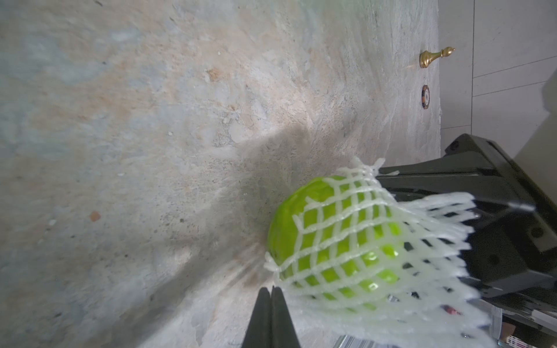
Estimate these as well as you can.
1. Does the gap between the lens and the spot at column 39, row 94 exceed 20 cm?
No.
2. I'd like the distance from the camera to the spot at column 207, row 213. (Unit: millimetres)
Depth: 107 mm.
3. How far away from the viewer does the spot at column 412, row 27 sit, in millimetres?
Depth: 298 mm.
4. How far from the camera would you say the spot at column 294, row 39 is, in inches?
The depth is 5.6 in.
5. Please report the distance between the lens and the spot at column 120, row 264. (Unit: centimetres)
Roughly 8.3 cm from the viewpoint.
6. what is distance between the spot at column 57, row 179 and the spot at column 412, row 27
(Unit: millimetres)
~434 mm
